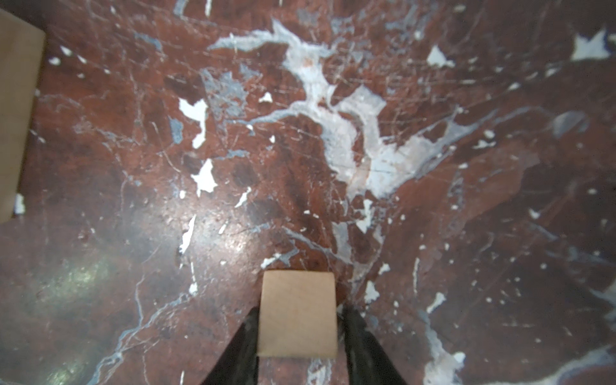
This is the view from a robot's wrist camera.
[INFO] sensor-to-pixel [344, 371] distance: 0.102 m
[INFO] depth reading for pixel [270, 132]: 0.082 m
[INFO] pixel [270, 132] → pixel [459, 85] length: 0.069 m
